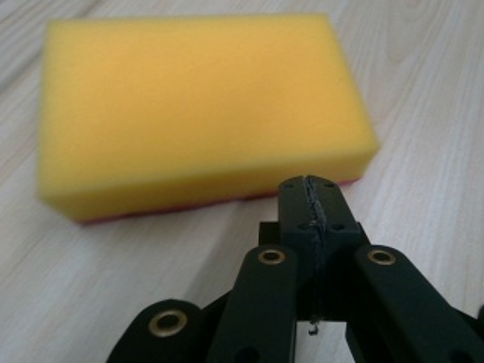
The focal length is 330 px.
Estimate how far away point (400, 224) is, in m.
0.138
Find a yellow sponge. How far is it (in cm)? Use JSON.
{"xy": [201, 108], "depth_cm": 11.2}
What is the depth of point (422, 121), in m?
0.162
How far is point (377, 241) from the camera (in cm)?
13.3
